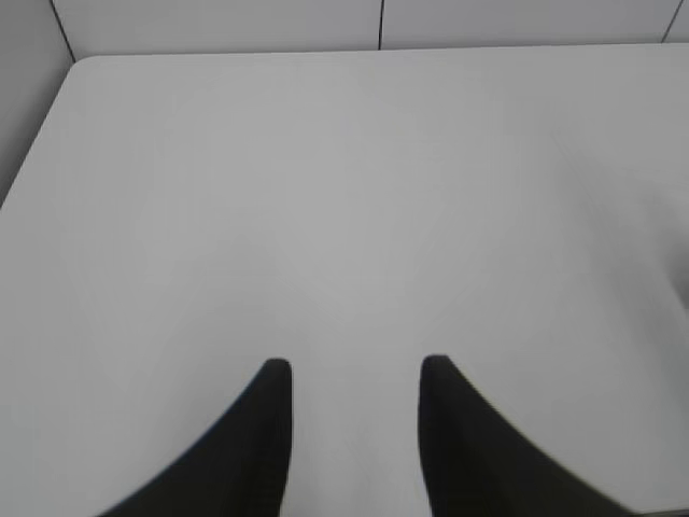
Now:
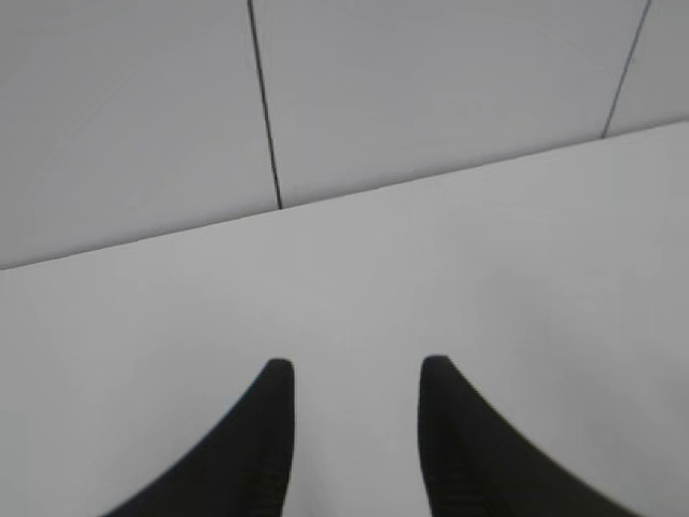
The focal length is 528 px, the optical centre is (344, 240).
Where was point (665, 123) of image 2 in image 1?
out of view
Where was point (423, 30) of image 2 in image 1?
out of view
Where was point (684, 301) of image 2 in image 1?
out of view
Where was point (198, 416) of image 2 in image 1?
[328, 152]
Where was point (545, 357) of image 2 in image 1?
[594, 160]
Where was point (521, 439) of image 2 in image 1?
on the gripper
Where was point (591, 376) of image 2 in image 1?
[626, 175]
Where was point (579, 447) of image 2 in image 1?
[602, 210]
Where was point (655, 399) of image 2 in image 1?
[671, 194]
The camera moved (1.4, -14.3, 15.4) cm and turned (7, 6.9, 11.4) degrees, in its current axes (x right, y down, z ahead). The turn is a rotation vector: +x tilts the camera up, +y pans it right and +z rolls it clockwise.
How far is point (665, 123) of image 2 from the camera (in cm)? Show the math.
Match in image 1: out of view, so can't triangulate
Depth ≈ 66.0 cm
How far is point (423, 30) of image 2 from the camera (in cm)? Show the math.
Match in image 1: out of view, so can't triangulate
Depth ≈ 51.3 cm
